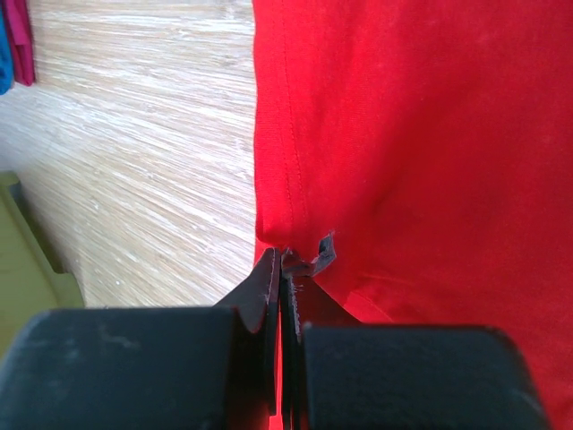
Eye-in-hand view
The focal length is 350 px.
Prompt: Which of the spot at <275, 51> or the spot at <530, 260> is the shorter distance from the camera?
Response: The spot at <530, 260> is closer.

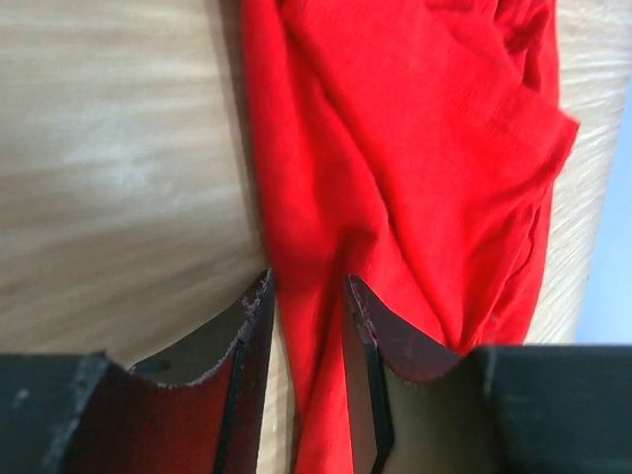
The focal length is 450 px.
Prompt: Which of the spot at <396, 268> or the spot at <353, 77> is the shorter distance from the camera?
Response: The spot at <353, 77> is closer.

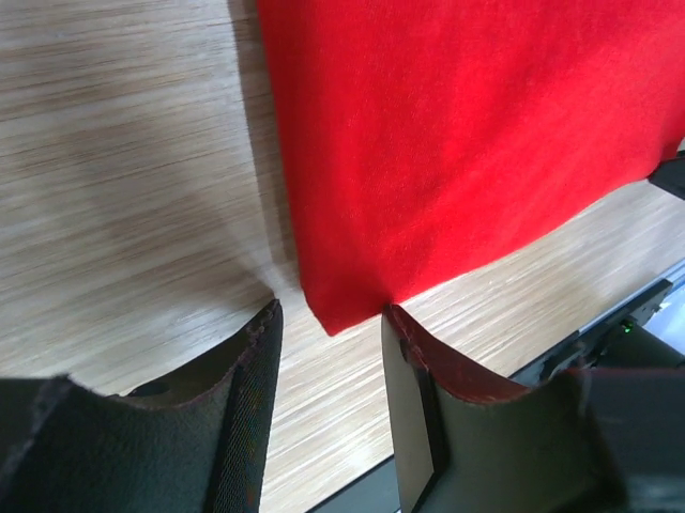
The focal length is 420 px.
Prompt: Which of the spot at <347, 115> or the spot at <313, 482> is the shorter distance from the camera?
Response: The spot at <347, 115> is closer.

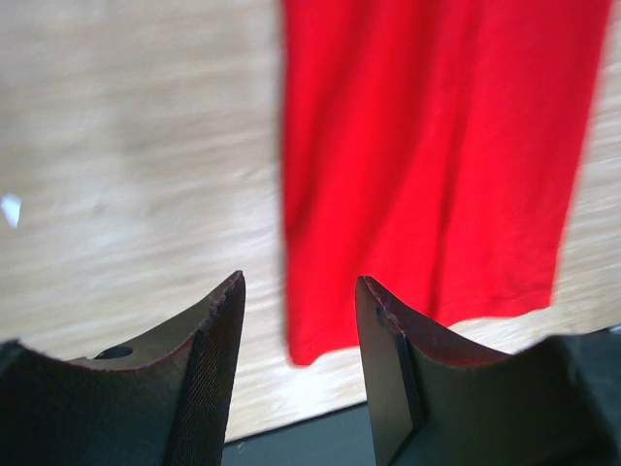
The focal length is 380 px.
Prompt: Which of the spot at <539, 136> or the spot at <409, 67> is the shorter distance from the camera?
Response: The spot at <409, 67> is closer.

